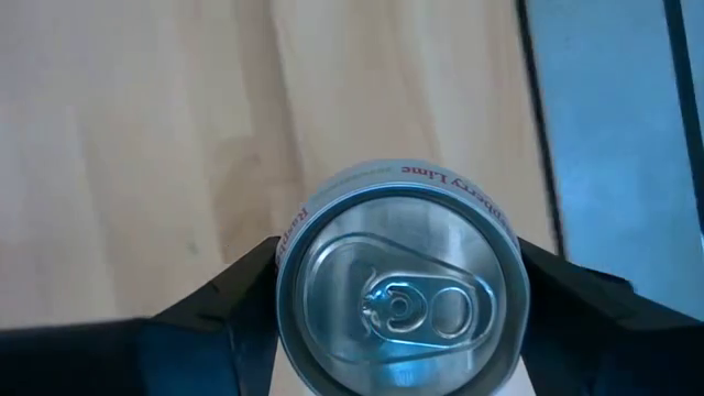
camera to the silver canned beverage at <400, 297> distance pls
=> 7.9 cm
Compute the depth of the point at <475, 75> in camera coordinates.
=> 29.5 cm
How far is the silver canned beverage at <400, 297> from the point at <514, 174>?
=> 25.6 cm
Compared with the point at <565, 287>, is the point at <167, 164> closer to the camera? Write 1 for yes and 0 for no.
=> 0
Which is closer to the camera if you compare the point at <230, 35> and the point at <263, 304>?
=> the point at <263, 304>
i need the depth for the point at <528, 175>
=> 30.1 cm
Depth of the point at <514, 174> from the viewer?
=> 29.9 cm
